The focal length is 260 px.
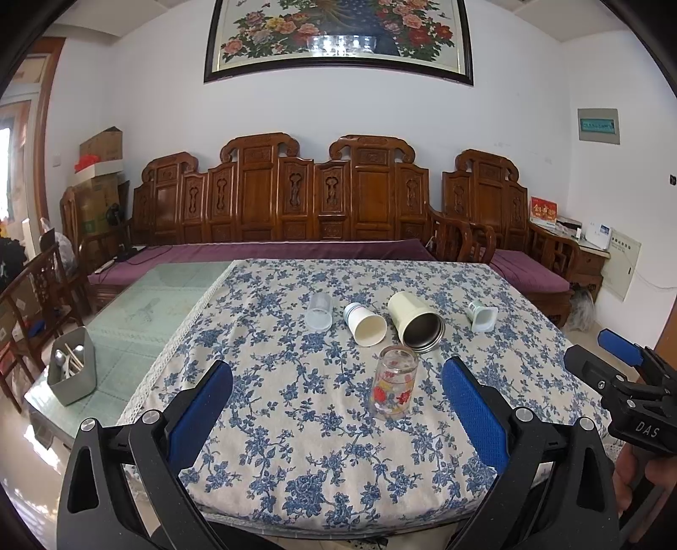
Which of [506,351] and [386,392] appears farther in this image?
[506,351]

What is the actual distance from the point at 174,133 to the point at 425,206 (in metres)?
1.815

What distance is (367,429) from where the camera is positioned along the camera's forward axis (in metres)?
0.333

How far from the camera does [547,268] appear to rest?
4.047ft

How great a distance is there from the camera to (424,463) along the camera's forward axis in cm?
27.8

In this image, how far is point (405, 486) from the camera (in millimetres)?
249

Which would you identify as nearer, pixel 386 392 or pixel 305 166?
pixel 386 392

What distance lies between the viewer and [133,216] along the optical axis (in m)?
1.486

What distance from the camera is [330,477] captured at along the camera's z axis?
0.868ft

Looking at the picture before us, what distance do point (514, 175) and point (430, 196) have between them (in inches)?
27.22

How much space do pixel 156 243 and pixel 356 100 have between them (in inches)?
65.88

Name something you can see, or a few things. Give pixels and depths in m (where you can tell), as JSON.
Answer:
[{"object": "carved wooden sofa", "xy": [296, 202], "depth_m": 1.495}, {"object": "green glass tabletop", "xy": [140, 313]}, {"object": "cream metal tumbler", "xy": [415, 321]}, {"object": "floral tablecloth", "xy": [305, 444], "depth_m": 0.311}, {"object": "small white square cup", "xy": [482, 317], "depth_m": 0.537}, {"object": "frosted plastic cup", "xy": [319, 311], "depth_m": 0.543}]

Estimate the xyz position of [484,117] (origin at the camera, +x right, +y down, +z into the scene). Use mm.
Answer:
(999, -1163, 1285)

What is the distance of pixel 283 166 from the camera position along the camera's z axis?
1.441 metres

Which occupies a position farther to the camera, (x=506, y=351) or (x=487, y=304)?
(x=487, y=304)

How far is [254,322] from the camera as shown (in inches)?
22.68

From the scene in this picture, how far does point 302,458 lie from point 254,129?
5.628 ft

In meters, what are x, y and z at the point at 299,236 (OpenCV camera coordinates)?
(-0.233, -0.305, 1.533)
